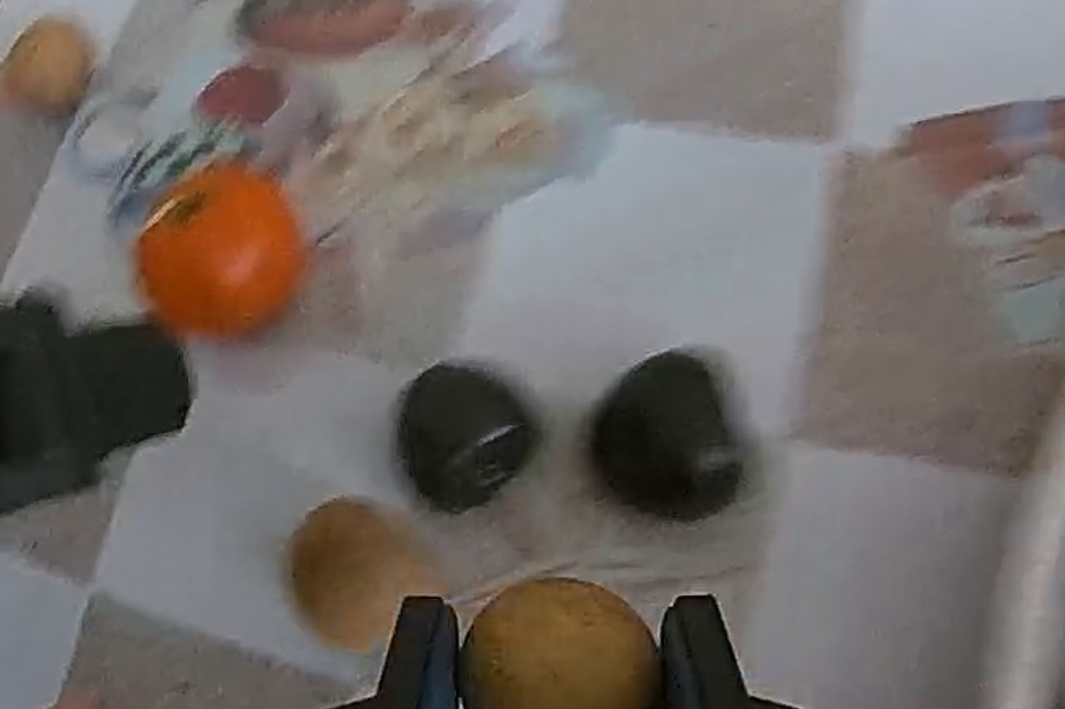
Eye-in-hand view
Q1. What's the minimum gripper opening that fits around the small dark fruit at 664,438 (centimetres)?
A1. It's about 2.5 centimetres across.

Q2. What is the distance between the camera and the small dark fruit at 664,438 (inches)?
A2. Looks like 6.3 inches.

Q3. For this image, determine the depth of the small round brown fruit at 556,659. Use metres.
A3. Around 0.115 metres.

